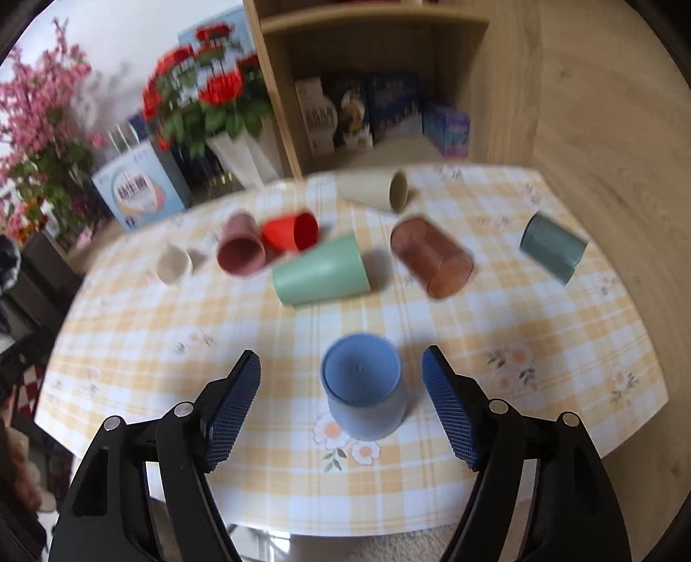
Which one is closer to the lens, the spot at [454, 483] or the checked tablecloth at [387, 311], in this image?
(A) the checked tablecloth at [387, 311] (B) the spot at [454, 483]

B

Measure how far the spot at [539, 422] and the checked tablecloth at [387, 311] are from each other.
(A) 14cm (B) 4cm (C) 25cm (D) 8cm

C

The spot at [303, 106] is how far from the camera?
(A) 30cm (B) 16cm (C) 58cm

C

Measure how far the spot at [269, 226] and the blue cup at [363, 386] are from each other.
(A) 62cm (B) 29cm

B

Tell me if the blue cup at [363, 386] is farther away than the spot at [269, 226].
(A) No (B) Yes

A

distance from camera to the spot at [297, 390]?
(A) 26cm (B) 15cm

A

What's the length of the vector from the spot at [454, 483] to the spot at [482, 118]?
(A) 143cm (B) 216cm (C) 95cm (D) 63cm

D

